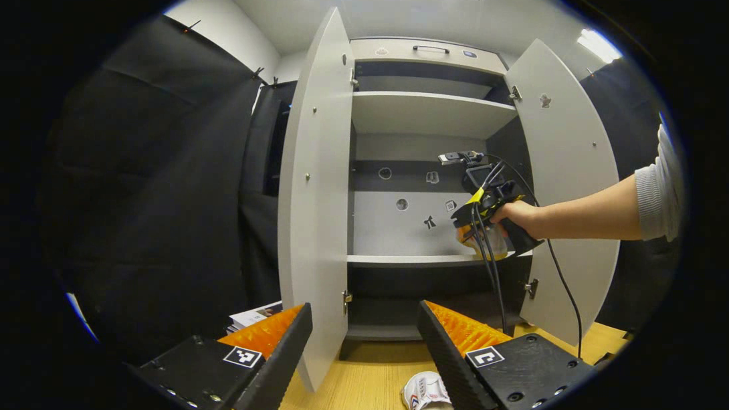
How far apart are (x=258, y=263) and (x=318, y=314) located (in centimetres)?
74.1

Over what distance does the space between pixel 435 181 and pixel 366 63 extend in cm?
48.3

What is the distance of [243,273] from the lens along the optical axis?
0.82m

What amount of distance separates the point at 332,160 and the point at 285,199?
6.31 inches

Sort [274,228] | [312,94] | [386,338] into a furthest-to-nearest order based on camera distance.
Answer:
[274,228], [386,338], [312,94]

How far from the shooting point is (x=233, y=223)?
30.72 inches

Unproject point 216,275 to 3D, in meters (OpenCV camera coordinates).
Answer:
(-0.590, 0.309, 0.653)

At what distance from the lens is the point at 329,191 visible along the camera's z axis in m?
0.32

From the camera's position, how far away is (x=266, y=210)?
33.63 inches

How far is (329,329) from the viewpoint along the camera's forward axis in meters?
0.28

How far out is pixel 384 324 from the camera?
416 mm

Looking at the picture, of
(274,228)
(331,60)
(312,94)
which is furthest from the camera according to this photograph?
(274,228)

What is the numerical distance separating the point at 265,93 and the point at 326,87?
0.96 m

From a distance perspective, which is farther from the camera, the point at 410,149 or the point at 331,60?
the point at 410,149

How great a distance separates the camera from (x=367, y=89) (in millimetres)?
626

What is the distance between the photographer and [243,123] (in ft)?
2.72

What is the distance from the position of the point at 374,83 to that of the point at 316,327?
731 mm

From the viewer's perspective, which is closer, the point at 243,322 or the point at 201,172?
the point at 243,322

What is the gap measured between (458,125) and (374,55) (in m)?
0.36

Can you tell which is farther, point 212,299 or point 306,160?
point 212,299

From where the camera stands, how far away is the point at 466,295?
21.88 inches

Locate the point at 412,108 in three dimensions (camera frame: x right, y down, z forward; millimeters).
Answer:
(128, -297, 514)

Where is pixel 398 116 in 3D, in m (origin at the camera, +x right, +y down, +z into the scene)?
(0.096, -0.292, 0.568)
